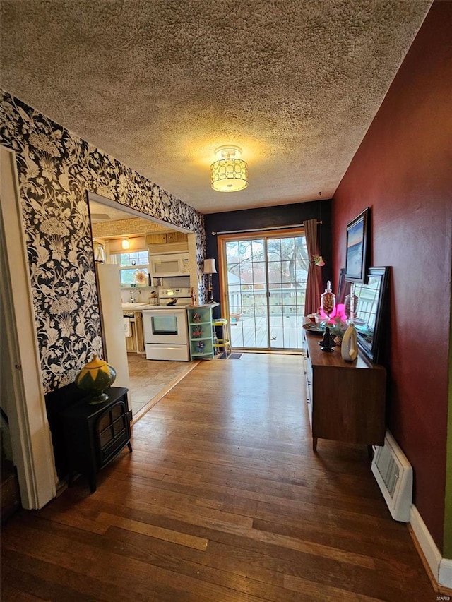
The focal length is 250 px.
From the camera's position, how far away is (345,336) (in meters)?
1.88

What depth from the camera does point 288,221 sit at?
4.25 metres

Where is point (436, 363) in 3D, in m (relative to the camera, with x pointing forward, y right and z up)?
(1.14, 0.97, -0.29)

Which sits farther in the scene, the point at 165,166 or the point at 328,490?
the point at 165,166

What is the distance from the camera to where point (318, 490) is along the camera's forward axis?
5.40 feet

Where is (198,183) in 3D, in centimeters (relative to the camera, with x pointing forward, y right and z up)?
(308, -34, 147)

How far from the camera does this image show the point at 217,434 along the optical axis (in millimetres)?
2273

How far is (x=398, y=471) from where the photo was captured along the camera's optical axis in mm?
1430

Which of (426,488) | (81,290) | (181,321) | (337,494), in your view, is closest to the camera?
(426,488)

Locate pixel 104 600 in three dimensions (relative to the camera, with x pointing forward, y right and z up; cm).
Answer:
(111, -55, -136)

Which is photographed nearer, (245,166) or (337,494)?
(337,494)

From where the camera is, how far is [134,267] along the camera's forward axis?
513 centimetres

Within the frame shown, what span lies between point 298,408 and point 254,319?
2.28 metres

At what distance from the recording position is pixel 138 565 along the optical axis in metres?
1.25

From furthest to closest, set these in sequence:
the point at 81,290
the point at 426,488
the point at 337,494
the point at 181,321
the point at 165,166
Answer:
the point at 181,321
the point at 165,166
the point at 81,290
the point at 337,494
the point at 426,488

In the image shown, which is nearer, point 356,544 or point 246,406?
point 356,544

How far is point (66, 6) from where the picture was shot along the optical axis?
102 cm

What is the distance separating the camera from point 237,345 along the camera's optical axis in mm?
4934

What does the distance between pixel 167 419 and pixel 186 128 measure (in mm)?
2655

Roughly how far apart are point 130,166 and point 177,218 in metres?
1.15

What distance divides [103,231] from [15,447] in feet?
13.2

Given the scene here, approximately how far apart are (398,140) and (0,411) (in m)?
3.01

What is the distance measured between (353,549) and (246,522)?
0.56 m
